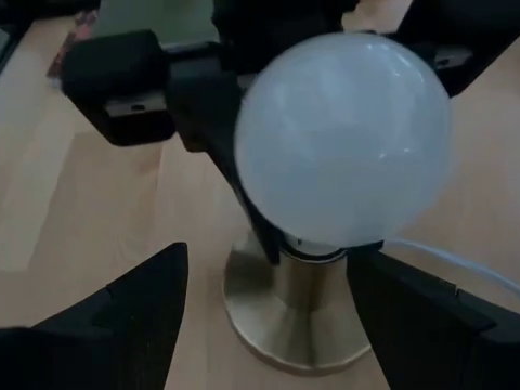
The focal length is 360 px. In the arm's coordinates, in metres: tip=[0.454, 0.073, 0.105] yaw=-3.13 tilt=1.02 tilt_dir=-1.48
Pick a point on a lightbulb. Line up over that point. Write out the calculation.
Lightbulb: at (342, 126)
Going straight down, the gripper lands at: (276, 349)
Offset right in the image ~ 0.020 m
Offset up in the image ~ 0.014 m
Image right, in the arm's axes = (cos(yaw), sin(yaw)) = (cos(-3.13), sin(-3.13)) = (-1.000, -0.012)
Image up, in the arm's axes = (-sin(yaw), cos(yaw)) = (0.012, -1.000)
Move = offset right * image right + offset up * image up = 0.020 * (-1.000, -0.012) + 0.014 * (0.012, -1.000) = (-0.020, -0.014) m
Goal = tip + move = (0.454, 0.073) + (-0.020, -0.014) = (0.434, 0.059) m
Length of the move = sqrt((-0.020)**2 + (-0.014)**2) = 0.024 m
Lined up to begin with (within 0.02 m)? 0.024 >= 0.02, so no
